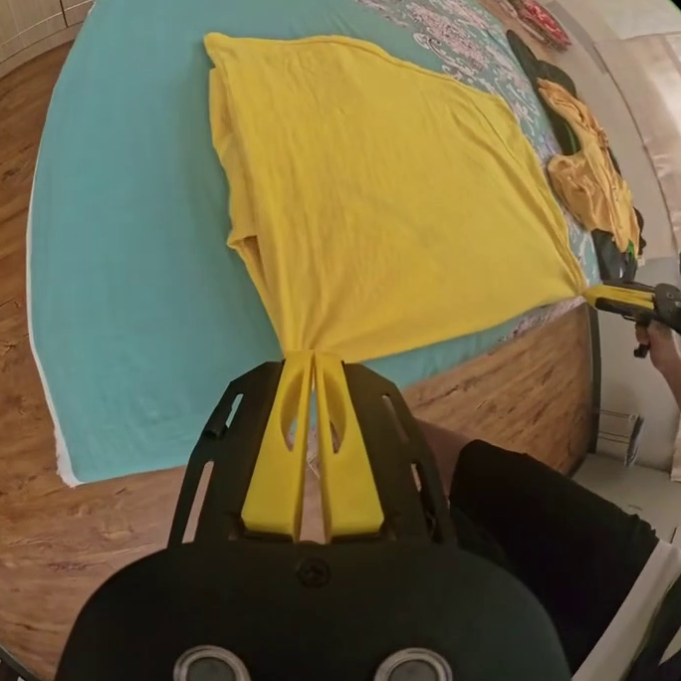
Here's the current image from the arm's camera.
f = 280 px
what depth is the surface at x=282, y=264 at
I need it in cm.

Close to 18.2 cm.

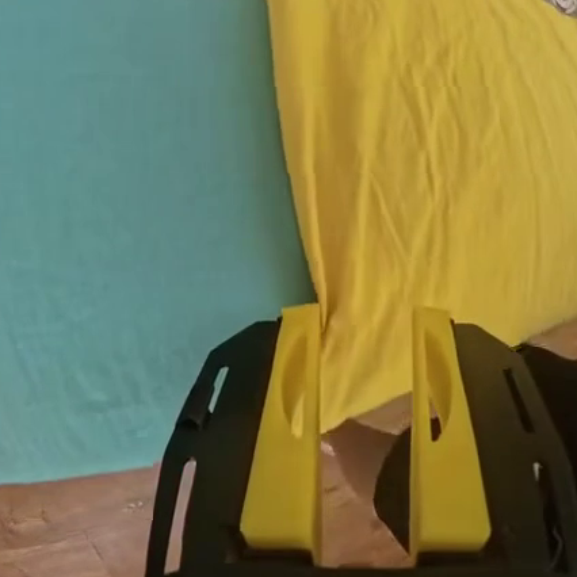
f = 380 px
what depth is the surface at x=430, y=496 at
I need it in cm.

Close to 6.1 cm.

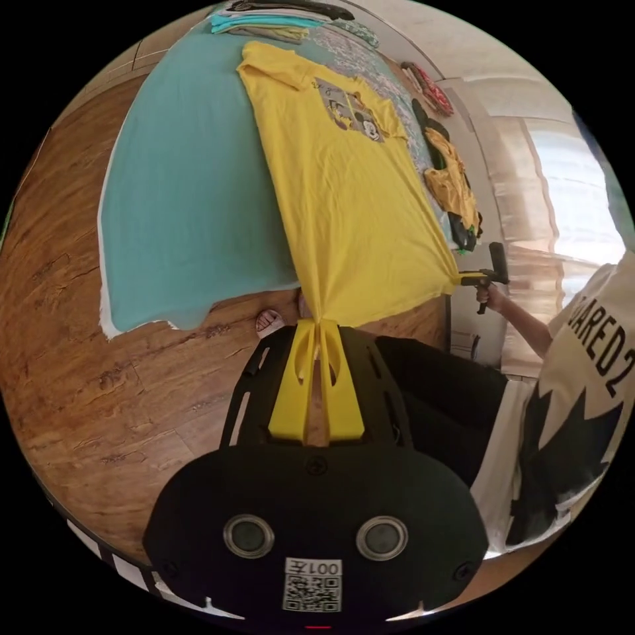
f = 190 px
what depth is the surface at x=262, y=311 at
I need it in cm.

Close to 72.8 cm.

